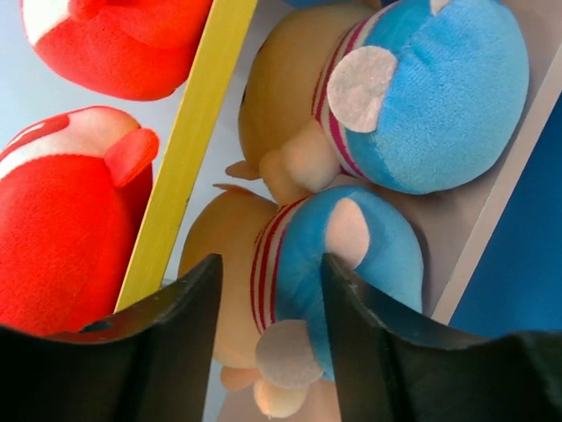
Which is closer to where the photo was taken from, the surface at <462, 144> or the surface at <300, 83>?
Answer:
surface at <462, 144>
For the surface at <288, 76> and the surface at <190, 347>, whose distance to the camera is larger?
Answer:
surface at <288, 76>
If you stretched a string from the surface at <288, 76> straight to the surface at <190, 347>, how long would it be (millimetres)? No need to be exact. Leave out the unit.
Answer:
135
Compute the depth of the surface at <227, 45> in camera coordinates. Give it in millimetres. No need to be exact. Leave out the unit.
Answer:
107
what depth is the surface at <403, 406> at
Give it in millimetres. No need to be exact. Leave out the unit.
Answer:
62
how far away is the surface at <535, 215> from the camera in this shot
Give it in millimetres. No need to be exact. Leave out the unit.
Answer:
262
